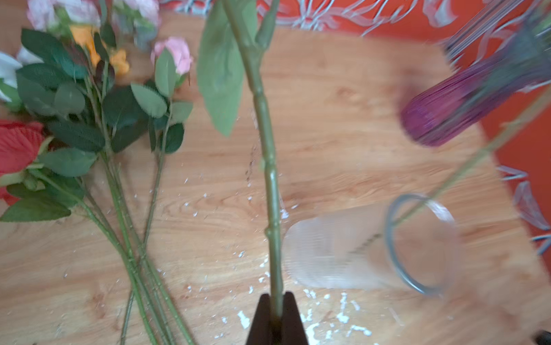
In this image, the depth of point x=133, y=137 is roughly 0.29 m.
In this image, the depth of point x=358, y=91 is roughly 0.49 m.
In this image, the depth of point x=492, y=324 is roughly 0.39 m.
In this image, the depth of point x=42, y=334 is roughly 0.24 m.
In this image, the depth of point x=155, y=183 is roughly 0.31 m.
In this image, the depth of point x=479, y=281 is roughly 0.42 m.
